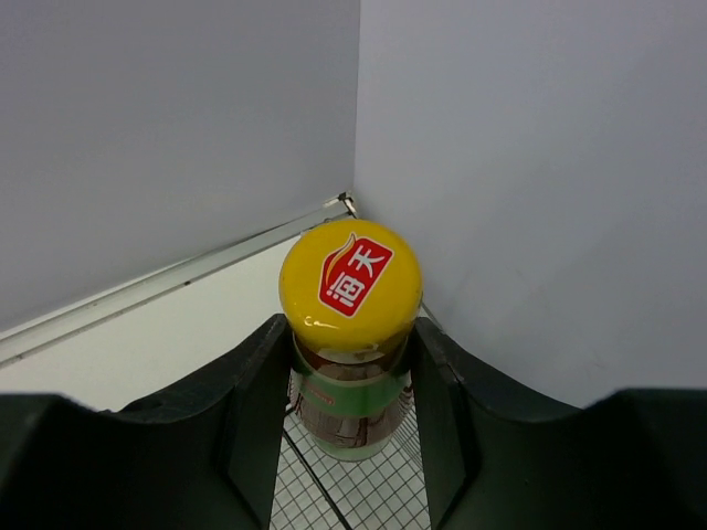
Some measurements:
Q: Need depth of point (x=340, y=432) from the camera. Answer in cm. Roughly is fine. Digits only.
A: 15
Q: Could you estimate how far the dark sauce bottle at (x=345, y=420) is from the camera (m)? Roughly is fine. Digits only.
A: 0.14
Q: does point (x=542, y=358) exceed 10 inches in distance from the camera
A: Yes
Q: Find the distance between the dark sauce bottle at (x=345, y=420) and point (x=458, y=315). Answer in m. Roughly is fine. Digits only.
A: 0.38
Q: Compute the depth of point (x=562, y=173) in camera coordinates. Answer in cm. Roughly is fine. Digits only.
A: 28
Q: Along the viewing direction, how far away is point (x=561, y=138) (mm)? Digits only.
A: 270
